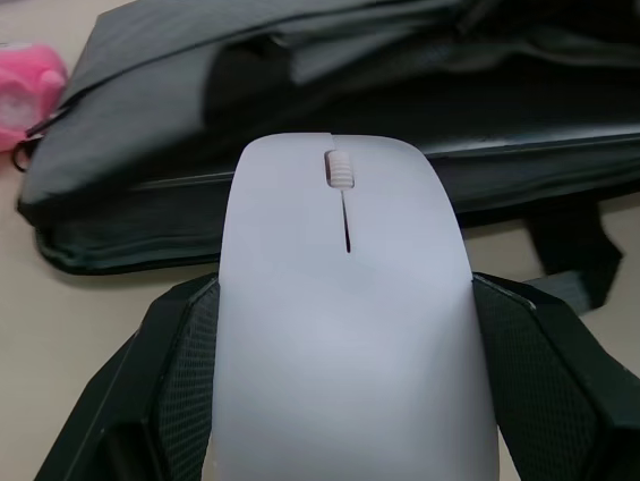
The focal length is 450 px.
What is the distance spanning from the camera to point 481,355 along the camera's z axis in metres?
0.088

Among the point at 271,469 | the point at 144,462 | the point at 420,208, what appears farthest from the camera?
the point at 420,208

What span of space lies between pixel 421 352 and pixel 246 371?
33 millimetres

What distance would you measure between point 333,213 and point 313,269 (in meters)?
0.016

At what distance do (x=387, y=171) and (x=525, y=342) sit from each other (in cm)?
5.6

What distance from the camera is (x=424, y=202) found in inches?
4.30

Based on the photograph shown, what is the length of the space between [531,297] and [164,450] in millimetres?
62

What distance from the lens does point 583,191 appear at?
187mm

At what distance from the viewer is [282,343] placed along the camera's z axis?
3.33 inches

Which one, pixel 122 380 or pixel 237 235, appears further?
pixel 237 235

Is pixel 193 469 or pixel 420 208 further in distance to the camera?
pixel 420 208

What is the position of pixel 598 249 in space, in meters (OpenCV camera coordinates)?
(0.115, 0.004, 0.187)

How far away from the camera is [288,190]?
0.355 feet

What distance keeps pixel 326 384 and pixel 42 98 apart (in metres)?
0.259

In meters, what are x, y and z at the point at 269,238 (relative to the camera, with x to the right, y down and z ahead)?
(-0.011, 0.000, 0.099)

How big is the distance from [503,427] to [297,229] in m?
0.055

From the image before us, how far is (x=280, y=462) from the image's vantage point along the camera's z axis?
7.8 cm

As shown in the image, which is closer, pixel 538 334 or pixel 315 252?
pixel 538 334

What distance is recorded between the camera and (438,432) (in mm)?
80

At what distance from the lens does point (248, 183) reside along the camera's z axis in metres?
0.110

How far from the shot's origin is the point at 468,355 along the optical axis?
8.7 centimetres

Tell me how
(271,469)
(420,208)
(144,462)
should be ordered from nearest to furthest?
(144,462) < (271,469) < (420,208)

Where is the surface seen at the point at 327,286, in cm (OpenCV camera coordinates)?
(0.2, 0.9, 9.1)
